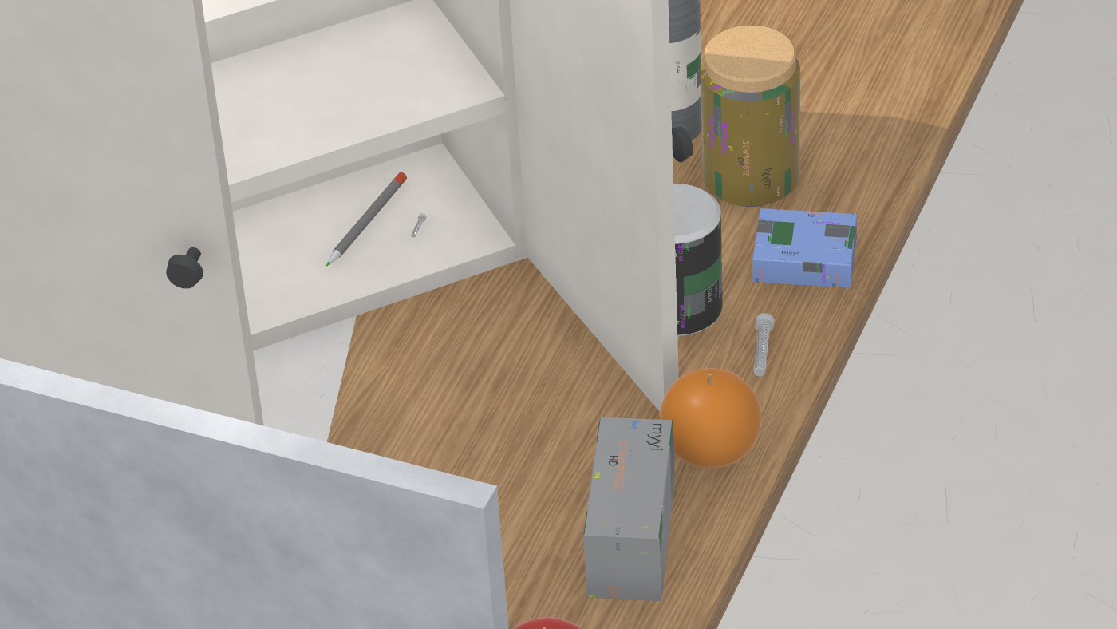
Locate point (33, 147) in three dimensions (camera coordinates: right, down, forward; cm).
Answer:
(-38.8, -12.4, 242.4)

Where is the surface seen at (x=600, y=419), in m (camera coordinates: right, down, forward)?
(0.033, 0.082, 2.561)

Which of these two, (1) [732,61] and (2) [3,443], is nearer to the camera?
(2) [3,443]

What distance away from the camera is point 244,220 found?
2839 millimetres

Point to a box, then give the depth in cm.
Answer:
[629,509], 248.7 cm

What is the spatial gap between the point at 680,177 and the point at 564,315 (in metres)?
0.203

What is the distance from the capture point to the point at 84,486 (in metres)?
2.031

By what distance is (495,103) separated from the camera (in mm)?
2691

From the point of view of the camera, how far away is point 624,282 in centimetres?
262.6

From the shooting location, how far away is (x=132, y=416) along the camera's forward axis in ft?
6.461

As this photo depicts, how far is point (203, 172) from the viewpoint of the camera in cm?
239.1

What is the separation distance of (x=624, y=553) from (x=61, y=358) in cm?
47.3

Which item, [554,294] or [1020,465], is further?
[1020,465]

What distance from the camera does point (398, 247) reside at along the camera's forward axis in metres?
2.803

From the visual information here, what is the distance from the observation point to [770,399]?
2671 millimetres

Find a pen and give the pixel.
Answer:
(367, 217)

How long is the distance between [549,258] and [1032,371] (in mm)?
1022

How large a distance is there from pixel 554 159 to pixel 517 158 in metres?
0.077
